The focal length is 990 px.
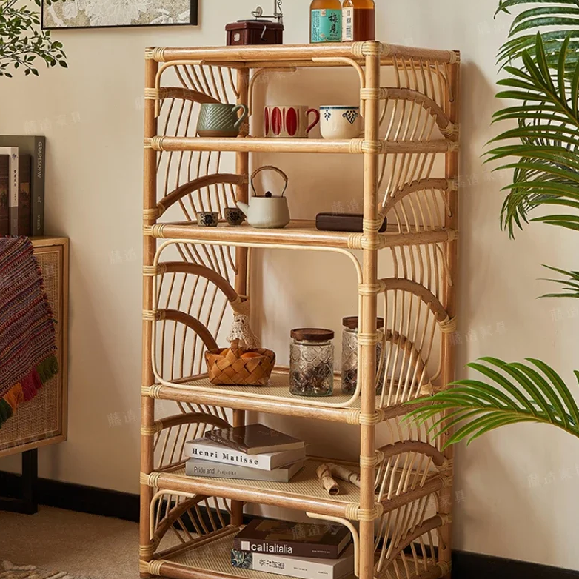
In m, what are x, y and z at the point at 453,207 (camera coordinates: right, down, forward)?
(0.42, -0.21, 2.51)

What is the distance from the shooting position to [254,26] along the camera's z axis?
2.42 metres

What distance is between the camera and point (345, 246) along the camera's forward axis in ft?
7.32

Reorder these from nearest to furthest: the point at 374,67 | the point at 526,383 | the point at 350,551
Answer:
the point at 526,383 → the point at 374,67 → the point at 350,551

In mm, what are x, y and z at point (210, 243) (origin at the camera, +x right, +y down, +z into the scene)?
(-192, -111, 2409)

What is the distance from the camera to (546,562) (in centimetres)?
254

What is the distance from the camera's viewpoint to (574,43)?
5.78 ft

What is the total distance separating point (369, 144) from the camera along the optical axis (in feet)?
7.07

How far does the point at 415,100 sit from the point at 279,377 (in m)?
0.83

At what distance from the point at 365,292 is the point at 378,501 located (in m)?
0.51

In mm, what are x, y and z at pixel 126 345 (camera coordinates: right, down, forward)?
(-504, 173, 3075)

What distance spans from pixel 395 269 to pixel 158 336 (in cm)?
96

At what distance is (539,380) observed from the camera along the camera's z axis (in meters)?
1.68

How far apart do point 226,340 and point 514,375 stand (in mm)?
1238

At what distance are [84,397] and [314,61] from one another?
53.3 inches

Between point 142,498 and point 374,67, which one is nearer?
point 374,67

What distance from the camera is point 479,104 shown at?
2.50m

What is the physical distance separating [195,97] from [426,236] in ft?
2.40

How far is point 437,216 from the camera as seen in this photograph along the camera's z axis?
2538 millimetres

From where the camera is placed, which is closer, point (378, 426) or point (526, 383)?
point (526, 383)

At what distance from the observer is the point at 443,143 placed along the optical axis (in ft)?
8.00

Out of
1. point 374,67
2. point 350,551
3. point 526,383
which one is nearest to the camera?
point 526,383

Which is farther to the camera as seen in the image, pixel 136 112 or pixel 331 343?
pixel 136 112
